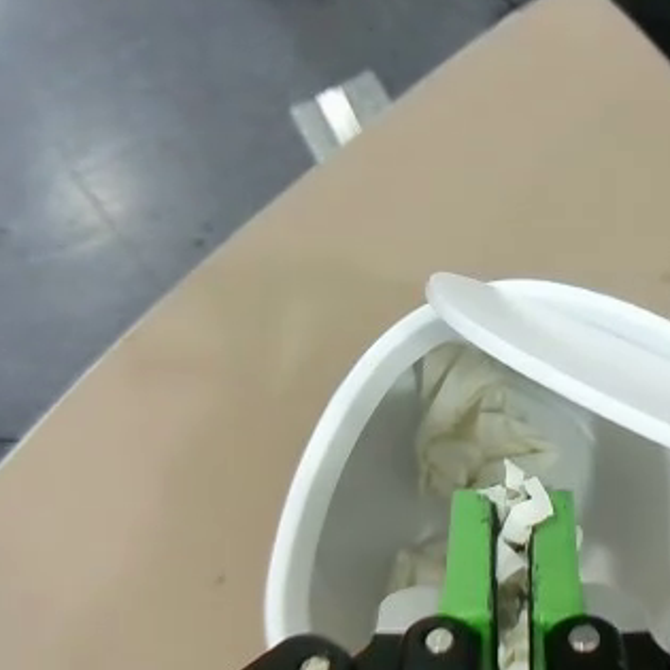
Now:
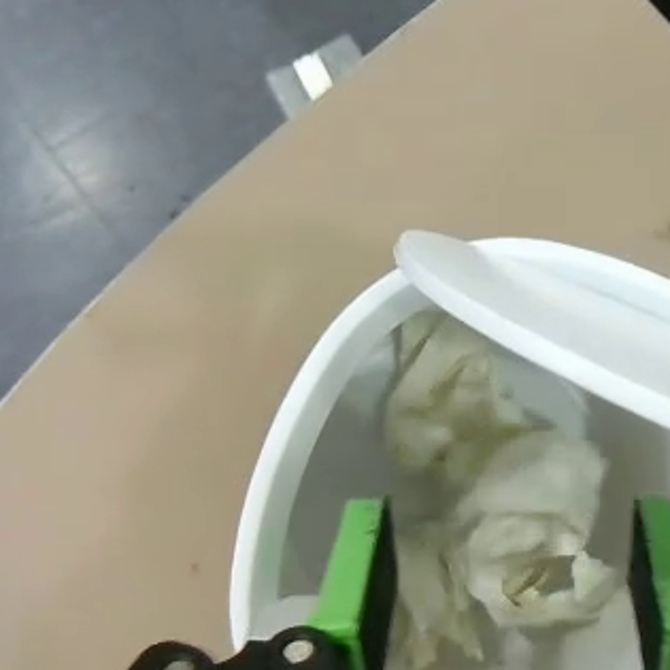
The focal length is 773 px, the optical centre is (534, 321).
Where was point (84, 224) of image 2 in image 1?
[108, 249]
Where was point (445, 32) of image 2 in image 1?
[468, 83]
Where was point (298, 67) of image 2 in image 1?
[322, 102]
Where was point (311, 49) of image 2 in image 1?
[335, 84]
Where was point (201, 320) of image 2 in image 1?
[234, 348]
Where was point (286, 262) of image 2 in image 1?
[315, 297]
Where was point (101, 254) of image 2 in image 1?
[124, 279]
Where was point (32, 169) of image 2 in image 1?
[59, 193]
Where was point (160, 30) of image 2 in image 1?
[187, 61]
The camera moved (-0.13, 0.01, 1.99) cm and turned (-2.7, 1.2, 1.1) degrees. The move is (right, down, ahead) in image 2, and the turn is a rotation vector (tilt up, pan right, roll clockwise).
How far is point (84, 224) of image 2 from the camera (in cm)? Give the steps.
In image 1: (108, 249)
Lens distortion: too large to triangulate
Depth by eye ≈ 105.1 cm
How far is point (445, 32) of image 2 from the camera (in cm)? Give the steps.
In image 1: (468, 83)
Lens distortion: too large to triangulate
Depth by eye ≈ 30.7 cm
